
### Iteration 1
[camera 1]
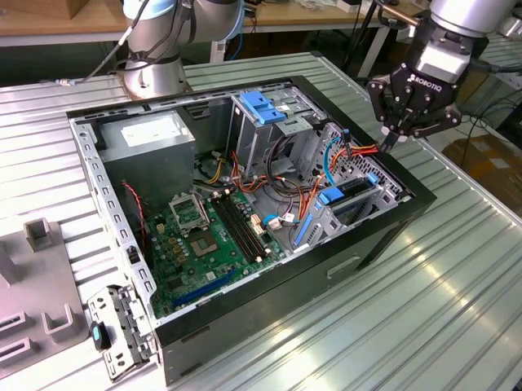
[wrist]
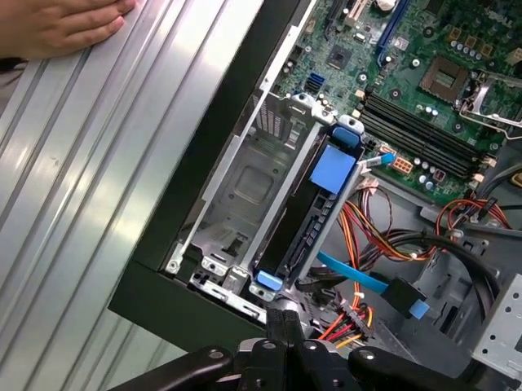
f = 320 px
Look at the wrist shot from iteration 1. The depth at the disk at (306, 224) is two hundred thirteen millimetres.

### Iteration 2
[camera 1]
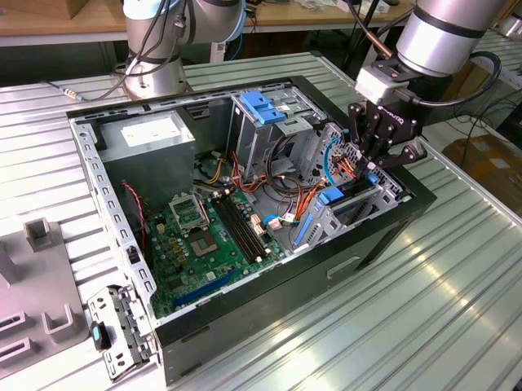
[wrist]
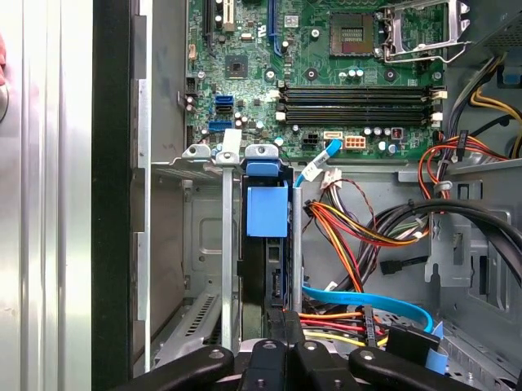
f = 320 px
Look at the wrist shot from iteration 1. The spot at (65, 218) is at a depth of three hundred seventy-seven millimetres.

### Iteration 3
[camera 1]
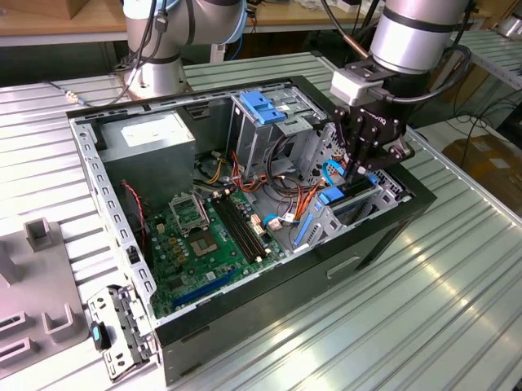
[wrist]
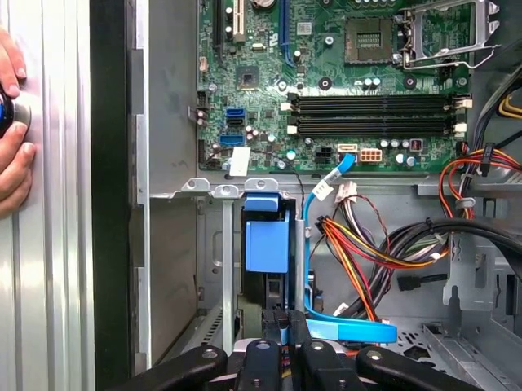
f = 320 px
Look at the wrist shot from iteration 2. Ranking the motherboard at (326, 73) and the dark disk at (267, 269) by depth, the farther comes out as the motherboard.
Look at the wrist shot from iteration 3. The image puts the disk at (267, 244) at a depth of one hundred sixty-four millimetres.
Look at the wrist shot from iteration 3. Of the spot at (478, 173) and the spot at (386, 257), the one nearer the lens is the spot at (386, 257).
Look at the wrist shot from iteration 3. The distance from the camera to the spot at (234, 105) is three hundred three millimetres.
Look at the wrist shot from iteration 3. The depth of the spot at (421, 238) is two hundred fifty-nine millimetres.
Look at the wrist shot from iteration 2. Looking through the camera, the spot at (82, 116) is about three hundred thirty-two millimetres away.
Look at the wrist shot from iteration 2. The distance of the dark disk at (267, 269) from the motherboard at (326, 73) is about two hundred fourteen millimetres.
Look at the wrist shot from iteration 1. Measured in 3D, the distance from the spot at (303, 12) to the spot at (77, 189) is three hundred eighteen millimetres.
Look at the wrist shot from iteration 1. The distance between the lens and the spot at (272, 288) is two hundred ten millimetres.
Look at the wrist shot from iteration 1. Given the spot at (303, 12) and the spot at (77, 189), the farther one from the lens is the spot at (77, 189).
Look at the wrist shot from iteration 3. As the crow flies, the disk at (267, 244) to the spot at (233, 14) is two hundred thirty-three millimetres.
